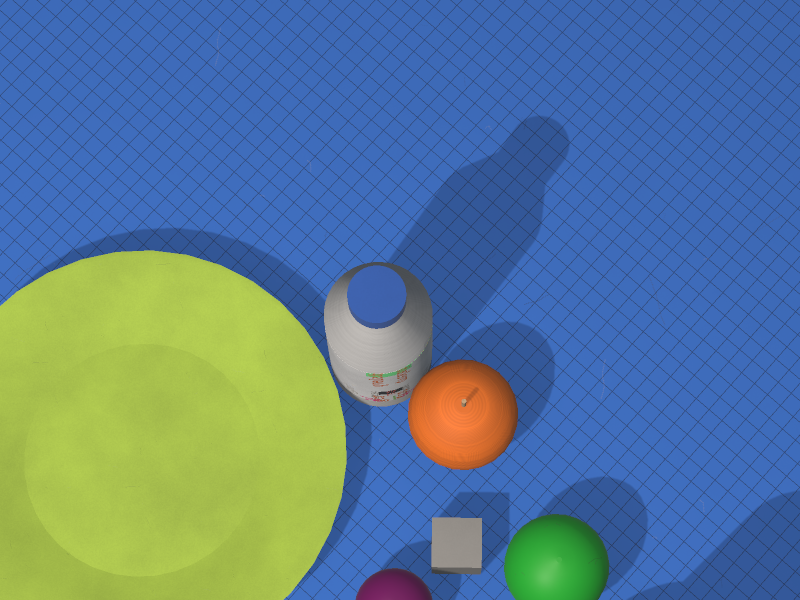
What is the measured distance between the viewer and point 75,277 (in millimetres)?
1458

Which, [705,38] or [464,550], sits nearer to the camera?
[464,550]

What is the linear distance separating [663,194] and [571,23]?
11.5 centimetres

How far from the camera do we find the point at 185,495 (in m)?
1.447

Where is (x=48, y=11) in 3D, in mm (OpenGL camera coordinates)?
(-204, 167, -1518)

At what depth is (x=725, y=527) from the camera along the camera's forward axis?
4.740 feet

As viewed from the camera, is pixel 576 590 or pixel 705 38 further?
pixel 705 38

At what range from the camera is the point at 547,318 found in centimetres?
147.3

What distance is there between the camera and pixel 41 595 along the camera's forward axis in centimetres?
142.4

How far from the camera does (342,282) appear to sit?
136.2cm

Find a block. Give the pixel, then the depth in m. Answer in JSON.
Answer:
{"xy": [456, 545], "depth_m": 1.416}

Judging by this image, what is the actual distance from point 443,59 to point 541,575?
1.031 ft

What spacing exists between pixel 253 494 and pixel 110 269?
149 millimetres

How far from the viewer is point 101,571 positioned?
1438mm

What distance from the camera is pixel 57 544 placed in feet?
4.729

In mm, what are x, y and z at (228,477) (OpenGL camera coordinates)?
(-95, -98, -1449)

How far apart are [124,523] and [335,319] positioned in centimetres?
18.6

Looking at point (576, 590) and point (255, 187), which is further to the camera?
point (255, 187)

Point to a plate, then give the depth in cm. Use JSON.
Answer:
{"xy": [161, 435], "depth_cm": 145.5}
